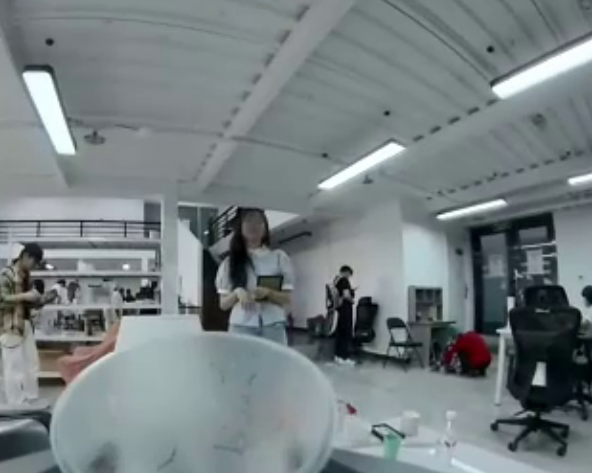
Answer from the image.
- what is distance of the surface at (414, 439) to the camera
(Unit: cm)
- 115.0 centimetres
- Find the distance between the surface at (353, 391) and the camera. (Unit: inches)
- 135.1 inches
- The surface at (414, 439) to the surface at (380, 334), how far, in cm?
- 434.7 centimetres
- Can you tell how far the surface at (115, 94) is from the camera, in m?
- 2.288 metres
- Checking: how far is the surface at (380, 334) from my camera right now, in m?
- 5.294 metres
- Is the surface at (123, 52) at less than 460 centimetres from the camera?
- Yes
